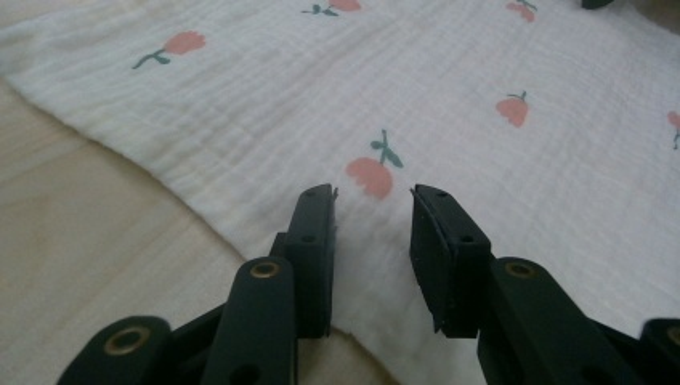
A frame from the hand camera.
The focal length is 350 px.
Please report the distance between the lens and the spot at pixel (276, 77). ~141 mm
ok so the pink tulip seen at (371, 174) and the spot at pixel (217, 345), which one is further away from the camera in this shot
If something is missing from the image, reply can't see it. the pink tulip seen at (371, 174)
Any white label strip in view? no
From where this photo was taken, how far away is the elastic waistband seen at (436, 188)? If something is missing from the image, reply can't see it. can't see it
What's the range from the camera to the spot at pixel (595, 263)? ~132 mm
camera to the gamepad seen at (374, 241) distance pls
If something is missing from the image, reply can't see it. can't see it
